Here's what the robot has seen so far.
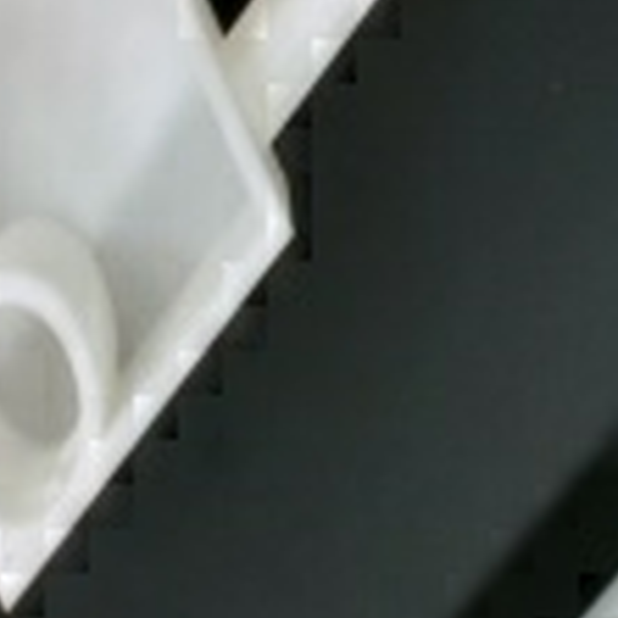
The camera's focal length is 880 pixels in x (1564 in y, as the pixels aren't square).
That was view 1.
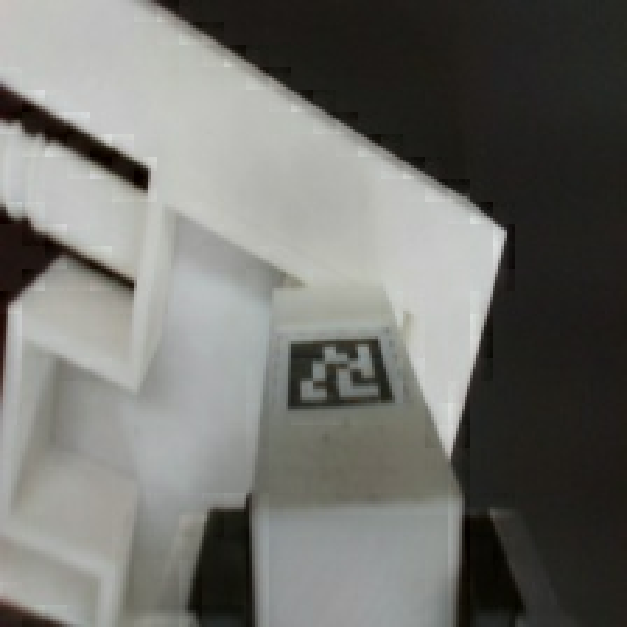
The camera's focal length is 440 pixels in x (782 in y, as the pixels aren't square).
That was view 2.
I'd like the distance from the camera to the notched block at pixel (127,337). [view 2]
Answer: 13.3 cm
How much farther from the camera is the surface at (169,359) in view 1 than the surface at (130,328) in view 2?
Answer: 2.9 cm
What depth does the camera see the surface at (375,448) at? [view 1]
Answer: 20.4 cm
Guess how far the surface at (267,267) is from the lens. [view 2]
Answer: 15.0 cm
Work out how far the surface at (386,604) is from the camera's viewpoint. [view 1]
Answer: 21.0 cm
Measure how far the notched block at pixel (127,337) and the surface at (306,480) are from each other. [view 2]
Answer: 8.7 cm
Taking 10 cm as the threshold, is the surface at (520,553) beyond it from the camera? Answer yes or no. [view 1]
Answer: yes
